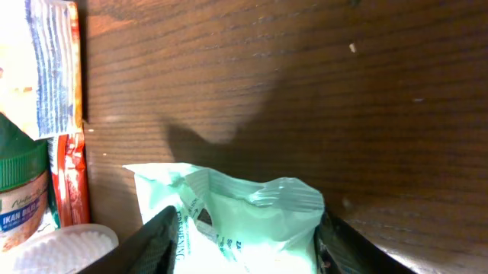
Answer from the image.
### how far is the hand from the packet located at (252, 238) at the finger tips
Roughly 0.9 cm.

